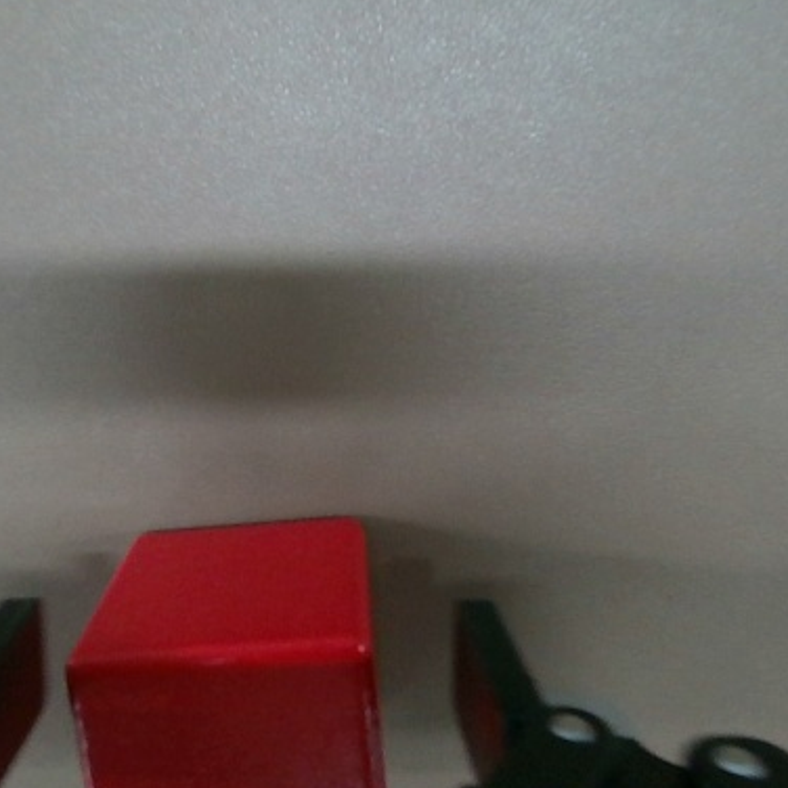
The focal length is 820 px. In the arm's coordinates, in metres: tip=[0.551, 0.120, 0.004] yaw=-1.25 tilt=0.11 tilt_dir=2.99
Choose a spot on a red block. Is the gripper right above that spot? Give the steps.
Red block: pixel (221, 677)
Going straight down, the gripper lands at: (249, 628)
Gap right in the image ≈ 0.000 m
Gap up in the image ≈ 0.012 m (as if seen from straight overhead; perspective puts the point's pixel below the landing spot)
Image right, in the arm's axes = (cos(yaw), sin(yaw)) = (cos(-1.25), sin(-1.25)) = (0.315, -0.949)
Image up, in the arm's axes = (-sin(yaw), cos(yaw)) = (0.949, 0.315)
Move = gap right × image right + gap up × image up = 0.000 × (0.315, -0.949) + 0.012 × (0.949, 0.315) = (0.011, 0.004) m
Target = tip + move = (0.551, 0.120) + (0.011, 0.004) = (0.562, 0.124) m
Distance to move = √(0.011² + 0.004²) = 0.012 m
Lined up (within 0.02 m)? 0.012 < 0.02, so yes
